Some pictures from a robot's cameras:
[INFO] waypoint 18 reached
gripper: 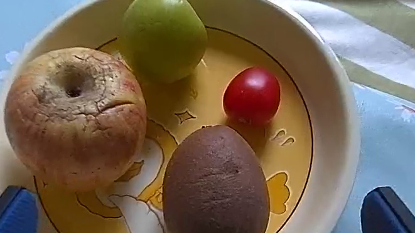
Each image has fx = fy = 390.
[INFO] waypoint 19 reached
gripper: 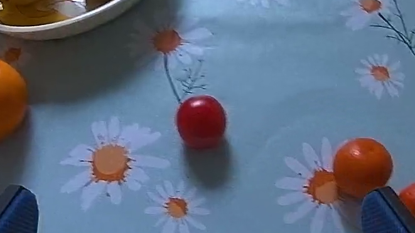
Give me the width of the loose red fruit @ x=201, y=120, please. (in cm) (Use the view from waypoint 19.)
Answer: 3.0
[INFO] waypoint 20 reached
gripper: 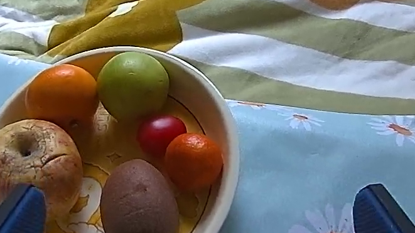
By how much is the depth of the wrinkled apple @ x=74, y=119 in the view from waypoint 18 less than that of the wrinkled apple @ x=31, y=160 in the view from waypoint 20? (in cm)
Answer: 6.2
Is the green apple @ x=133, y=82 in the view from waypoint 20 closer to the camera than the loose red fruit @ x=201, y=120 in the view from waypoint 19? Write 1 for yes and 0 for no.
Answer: 0
